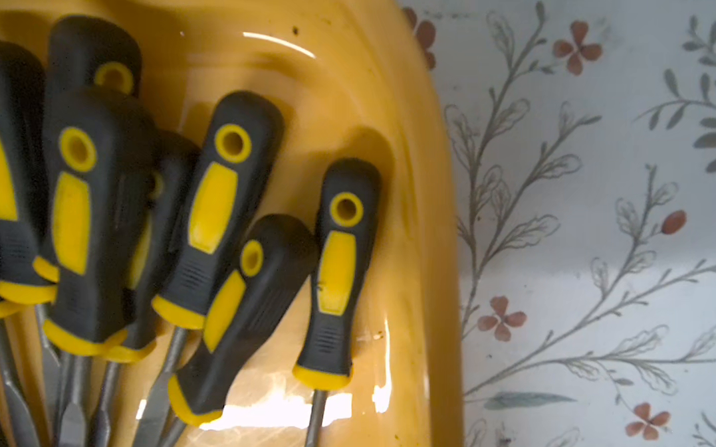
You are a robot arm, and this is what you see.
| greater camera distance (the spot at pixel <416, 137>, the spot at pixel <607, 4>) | spot at pixel <607, 4> |
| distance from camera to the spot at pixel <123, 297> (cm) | 13.0 |
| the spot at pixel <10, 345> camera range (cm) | 15.3 |
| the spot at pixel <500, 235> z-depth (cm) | 13.0 |
